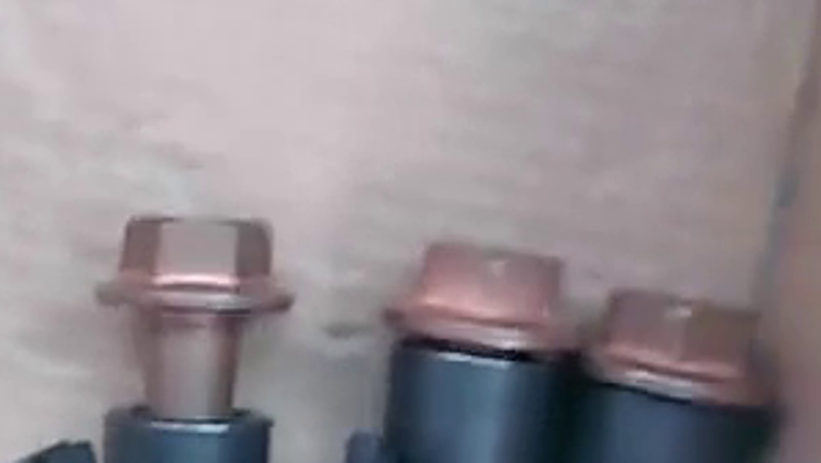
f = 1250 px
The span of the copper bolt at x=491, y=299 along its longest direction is 1.7 centimetres.
